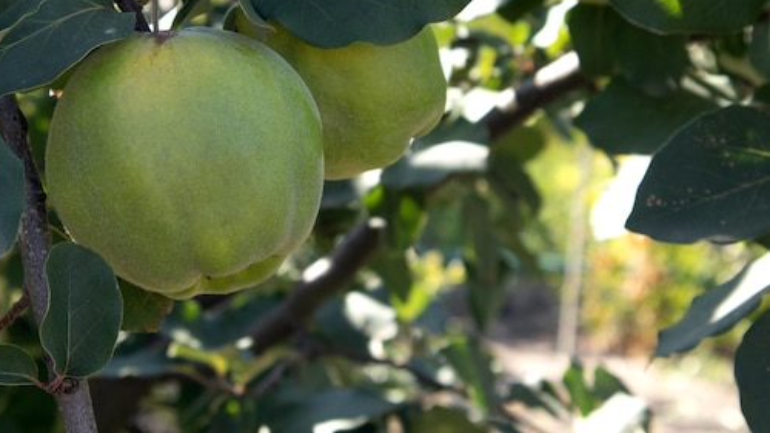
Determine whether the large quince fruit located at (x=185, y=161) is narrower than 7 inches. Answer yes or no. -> Yes.
